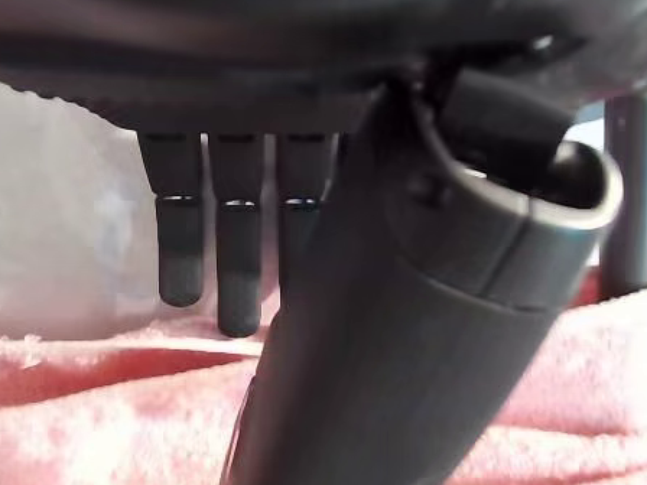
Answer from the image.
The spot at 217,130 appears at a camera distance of 8.7 cm.
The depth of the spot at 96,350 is 13.7 cm.
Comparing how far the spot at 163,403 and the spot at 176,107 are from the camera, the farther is the spot at 163,403.
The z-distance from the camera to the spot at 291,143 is 13.2 cm.
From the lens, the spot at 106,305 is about 15.5 cm away.
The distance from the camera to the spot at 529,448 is 12.9 cm.
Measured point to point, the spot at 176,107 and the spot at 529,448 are 12.8 cm apart.
